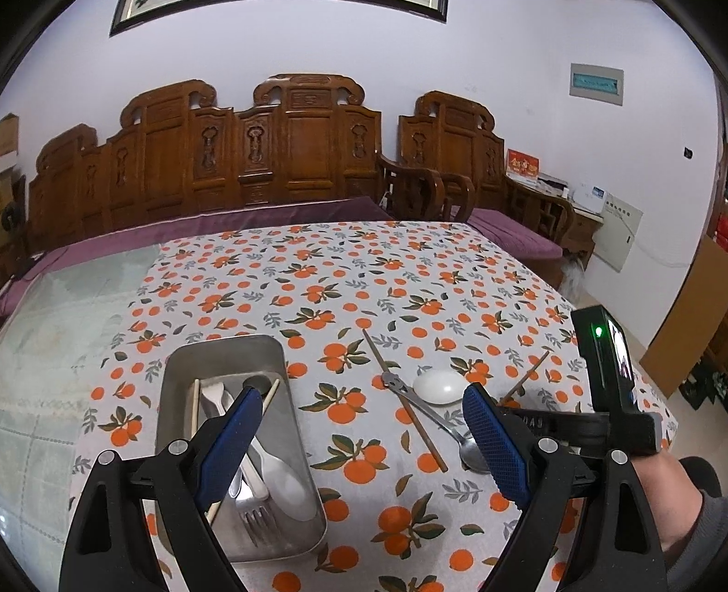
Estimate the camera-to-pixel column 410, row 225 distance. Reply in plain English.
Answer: Pixel column 410, row 225 sits about 75.0 cm away.
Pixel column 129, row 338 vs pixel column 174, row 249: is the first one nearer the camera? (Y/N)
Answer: Y
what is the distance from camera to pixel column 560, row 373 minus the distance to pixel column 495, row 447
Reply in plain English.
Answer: That's about 24.7 cm.
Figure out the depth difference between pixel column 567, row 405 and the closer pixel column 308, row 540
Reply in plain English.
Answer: Something like 12.3 cm.
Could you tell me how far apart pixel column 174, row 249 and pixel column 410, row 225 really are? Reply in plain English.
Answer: Straight line: 60.2 cm.
